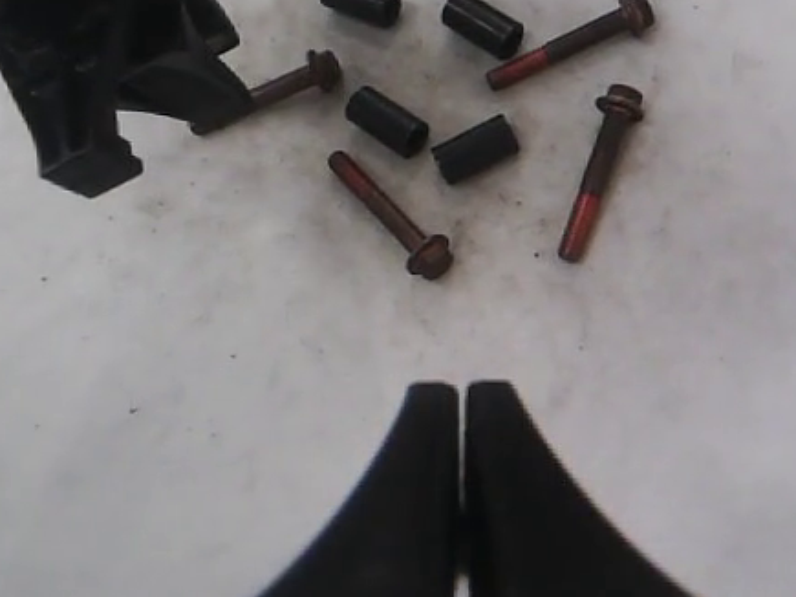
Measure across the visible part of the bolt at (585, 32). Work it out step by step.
Actual size ≈ 7.1 cm
Endpoints: (494, 68), (651, 7)
Size in pixels = √((651 - 494)² + (68 - 7)²) = 168 px
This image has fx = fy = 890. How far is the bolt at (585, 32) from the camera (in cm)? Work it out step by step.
Distance from the camera = focal length · actual size / size in pixels = 890 · 7.1 / 168 = 37.6 cm
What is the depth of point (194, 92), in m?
0.318
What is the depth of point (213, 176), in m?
0.408
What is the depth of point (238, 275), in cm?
38.8
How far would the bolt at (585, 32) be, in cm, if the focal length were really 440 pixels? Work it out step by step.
Distance from the camera = focal length · actual size / size in pixels = 440 · 7.1 / 168 = 18.6 cm
